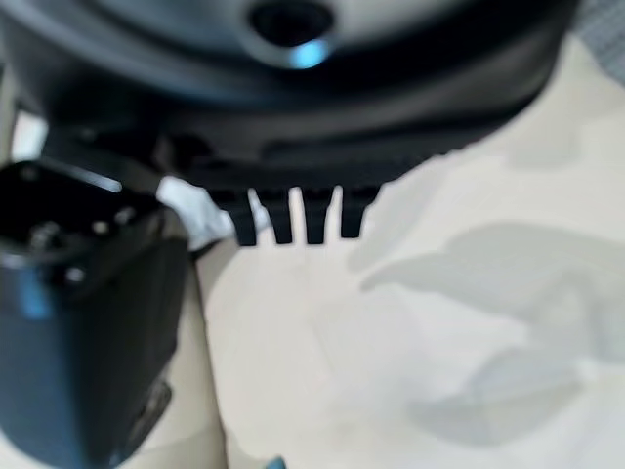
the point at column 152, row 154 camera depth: 5.9 cm
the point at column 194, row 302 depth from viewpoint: 53.8 cm
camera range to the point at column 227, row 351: 48.6 cm
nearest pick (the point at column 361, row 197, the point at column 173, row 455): the point at column 361, row 197
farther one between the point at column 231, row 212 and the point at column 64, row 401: the point at column 231, row 212
